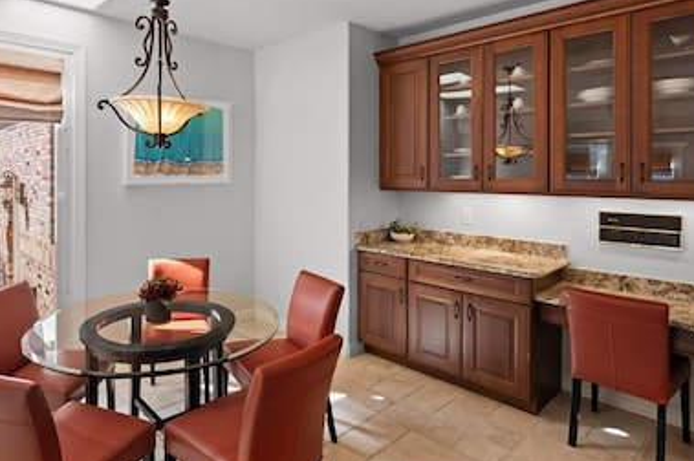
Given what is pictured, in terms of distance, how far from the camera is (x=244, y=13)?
3.33 metres

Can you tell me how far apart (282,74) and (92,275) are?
2347 mm

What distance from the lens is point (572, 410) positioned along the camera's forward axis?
2951 mm

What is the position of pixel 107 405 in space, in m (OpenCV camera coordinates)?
(-1.40, 1.00, 2.71)

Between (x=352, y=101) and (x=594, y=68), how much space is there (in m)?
1.61

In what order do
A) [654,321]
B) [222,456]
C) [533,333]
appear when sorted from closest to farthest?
1. [222,456]
2. [654,321]
3. [533,333]

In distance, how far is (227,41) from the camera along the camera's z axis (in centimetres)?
401

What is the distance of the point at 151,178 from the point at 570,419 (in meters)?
3.25

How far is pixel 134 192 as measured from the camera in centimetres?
361

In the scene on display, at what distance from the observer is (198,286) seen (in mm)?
3108

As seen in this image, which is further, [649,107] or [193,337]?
[649,107]

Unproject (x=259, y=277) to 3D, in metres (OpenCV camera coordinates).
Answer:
(-0.89, 0.43, 4.62)

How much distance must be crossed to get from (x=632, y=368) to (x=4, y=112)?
12.9 feet

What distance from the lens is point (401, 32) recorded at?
158 inches

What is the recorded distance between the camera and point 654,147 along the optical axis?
2.88 m

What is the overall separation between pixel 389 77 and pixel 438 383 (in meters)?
2.36

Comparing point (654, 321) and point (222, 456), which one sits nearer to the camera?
point (222, 456)

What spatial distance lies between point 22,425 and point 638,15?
3.48 metres

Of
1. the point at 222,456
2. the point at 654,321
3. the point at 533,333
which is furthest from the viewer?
the point at 533,333

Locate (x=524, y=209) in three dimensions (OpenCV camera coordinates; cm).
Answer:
(125, -18, 370)

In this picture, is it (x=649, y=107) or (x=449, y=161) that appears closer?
(x=649, y=107)

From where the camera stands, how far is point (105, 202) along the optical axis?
3422mm

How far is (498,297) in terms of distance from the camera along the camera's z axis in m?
3.25
